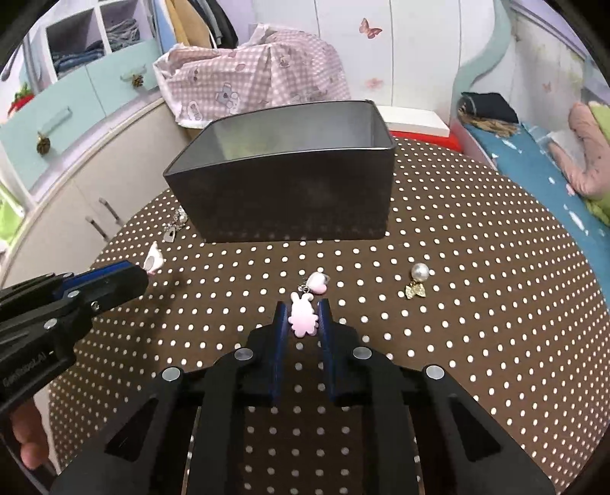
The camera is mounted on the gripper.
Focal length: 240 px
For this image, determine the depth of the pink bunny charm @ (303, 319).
0.125 m.

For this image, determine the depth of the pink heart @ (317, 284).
0.135 m.

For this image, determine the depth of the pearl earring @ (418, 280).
0.127 m.

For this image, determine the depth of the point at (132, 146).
0.562 m.

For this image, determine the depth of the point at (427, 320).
0.116 m.

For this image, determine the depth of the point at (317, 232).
0.158 m.

